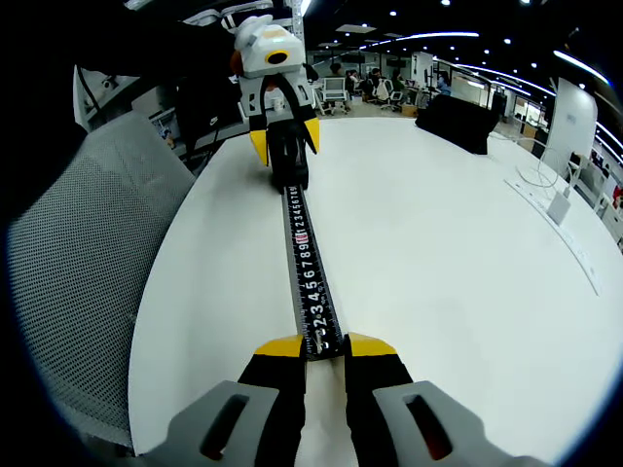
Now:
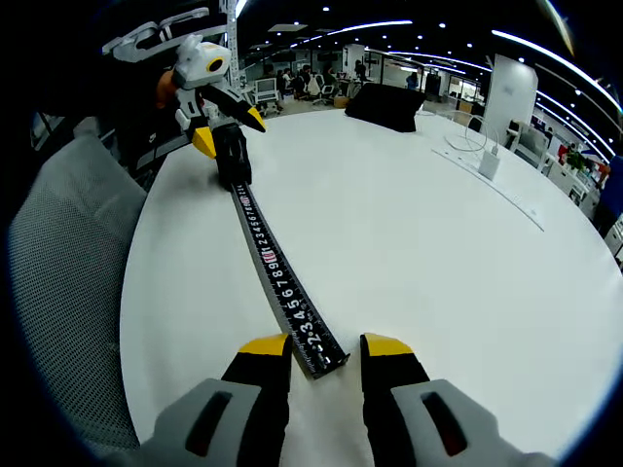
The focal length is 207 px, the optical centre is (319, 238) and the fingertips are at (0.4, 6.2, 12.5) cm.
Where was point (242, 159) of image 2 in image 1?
[299, 160]
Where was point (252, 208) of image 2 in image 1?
[301, 214]
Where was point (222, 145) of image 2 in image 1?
[278, 143]
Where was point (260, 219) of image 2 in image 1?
[306, 224]
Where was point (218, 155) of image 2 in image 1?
[272, 154]
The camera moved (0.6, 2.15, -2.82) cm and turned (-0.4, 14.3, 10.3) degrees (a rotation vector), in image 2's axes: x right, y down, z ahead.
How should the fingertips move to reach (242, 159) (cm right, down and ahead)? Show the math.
In image 1: (299, 160)
Lens distortion: too large to triangulate
Depth ≈ 24.7 cm
Right of the camera ≈ -10.2 cm
Down from the camera ≈ -10.6 cm
From the fingertips = (right, down, depth) − fingertips = (-10.2, -10.6, 24.7) − (0.4, 6.2, 12.5) = (-10.6, -16.8, 12.2) cm
Between the fingers? no
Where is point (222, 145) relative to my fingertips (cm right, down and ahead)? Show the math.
In image 1: (278, 143)
Lens distortion: too large to triangulate
Depth ≈ 23.0 cm
Right of the camera ≈ -12.7 cm
Down from the camera ≈ -12.3 cm
From the fingertips = (right, down, depth) − fingertips = (-12.7, -12.3, 23.0) − (0.4, 6.2, 12.5) = (-13.1, -18.5, 10.5) cm
Between the fingers? no
